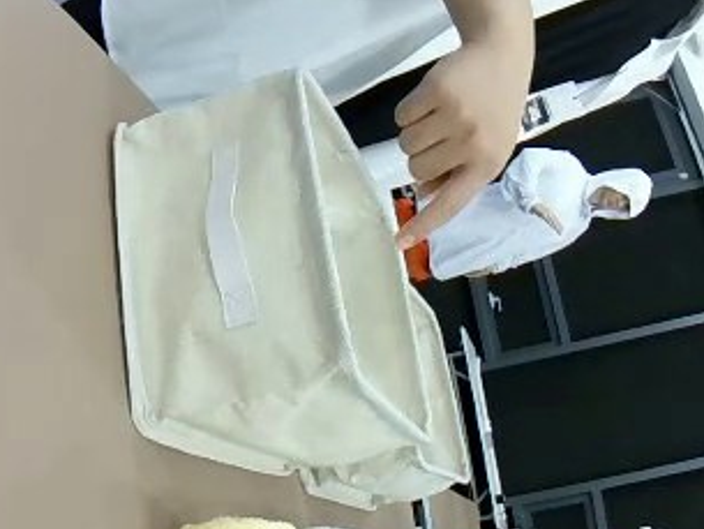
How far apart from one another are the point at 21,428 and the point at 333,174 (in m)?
0.383

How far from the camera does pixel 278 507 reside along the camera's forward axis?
668 mm

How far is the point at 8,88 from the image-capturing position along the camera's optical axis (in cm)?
43.0

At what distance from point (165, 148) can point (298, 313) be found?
0.494 ft

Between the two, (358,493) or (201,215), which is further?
(358,493)

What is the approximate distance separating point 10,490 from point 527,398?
4.109m

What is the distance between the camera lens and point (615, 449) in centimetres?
403.9

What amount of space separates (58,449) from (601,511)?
401.0cm

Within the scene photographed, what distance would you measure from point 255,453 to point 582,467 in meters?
3.791

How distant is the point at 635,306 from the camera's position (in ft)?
13.825

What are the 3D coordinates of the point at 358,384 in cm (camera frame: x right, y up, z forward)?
(0.4, -6.8, 47.5)

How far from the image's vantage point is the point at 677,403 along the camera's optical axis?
399.9cm

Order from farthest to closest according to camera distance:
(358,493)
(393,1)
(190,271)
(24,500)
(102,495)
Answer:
(358,493), (393,1), (190,271), (102,495), (24,500)

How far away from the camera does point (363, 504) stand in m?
0.941

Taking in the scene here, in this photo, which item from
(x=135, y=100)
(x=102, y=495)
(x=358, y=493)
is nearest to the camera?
(x=102, y=495)

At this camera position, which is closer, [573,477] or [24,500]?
[24,500]

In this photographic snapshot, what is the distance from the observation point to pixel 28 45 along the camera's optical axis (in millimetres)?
466

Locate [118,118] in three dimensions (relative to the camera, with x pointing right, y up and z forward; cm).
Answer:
(-16.0, 10.5, 56.6)

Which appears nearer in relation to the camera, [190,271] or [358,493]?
[190,271]

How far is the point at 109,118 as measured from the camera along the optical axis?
0.549 meters

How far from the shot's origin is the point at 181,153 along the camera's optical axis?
1.732 ft

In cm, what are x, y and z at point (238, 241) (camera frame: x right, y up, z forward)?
(-6.6, 1.4, 49.3)

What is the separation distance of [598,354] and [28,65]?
13.352ft
